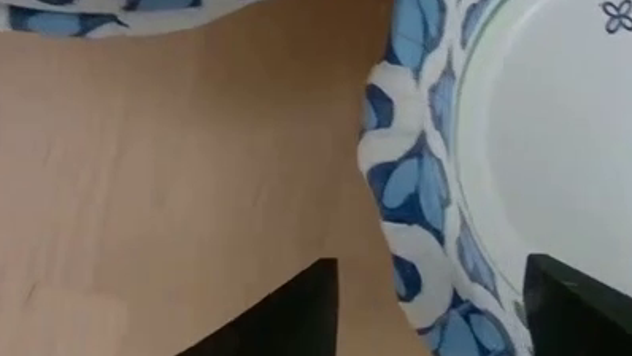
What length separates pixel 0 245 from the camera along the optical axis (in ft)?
0.475

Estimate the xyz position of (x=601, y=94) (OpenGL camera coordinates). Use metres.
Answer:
(0.087, 0.026, -0.148)

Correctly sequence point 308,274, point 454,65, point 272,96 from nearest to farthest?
point 308,274
point 454,65
point 272,96

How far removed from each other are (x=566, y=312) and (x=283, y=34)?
0.108 m

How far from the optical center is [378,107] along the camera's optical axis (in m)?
0.108

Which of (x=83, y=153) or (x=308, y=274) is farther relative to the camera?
(x=83, y=153)

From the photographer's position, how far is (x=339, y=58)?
15.0cm

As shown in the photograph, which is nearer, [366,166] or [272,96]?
[366,166]

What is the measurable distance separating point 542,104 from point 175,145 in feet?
0.348

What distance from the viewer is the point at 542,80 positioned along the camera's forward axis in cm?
14.6

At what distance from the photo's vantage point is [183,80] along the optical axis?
148 mm

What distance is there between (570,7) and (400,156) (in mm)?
82

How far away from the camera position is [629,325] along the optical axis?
0.224 feet

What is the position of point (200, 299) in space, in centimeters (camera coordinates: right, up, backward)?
(-3.2, -3.4, -14.7)

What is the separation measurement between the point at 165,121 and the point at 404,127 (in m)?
0.071

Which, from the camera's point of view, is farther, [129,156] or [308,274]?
[129,156]

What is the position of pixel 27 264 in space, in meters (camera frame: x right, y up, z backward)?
(-0.076, -0.023, -0.145)

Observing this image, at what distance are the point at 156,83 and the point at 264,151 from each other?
1.35 inches

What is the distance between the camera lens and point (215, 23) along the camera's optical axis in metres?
0.149

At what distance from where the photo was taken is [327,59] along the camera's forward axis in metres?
0.150

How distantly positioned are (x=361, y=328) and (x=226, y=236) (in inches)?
1.85

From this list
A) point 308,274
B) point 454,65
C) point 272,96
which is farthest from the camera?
point 272,96

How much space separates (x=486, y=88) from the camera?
0.470 feet
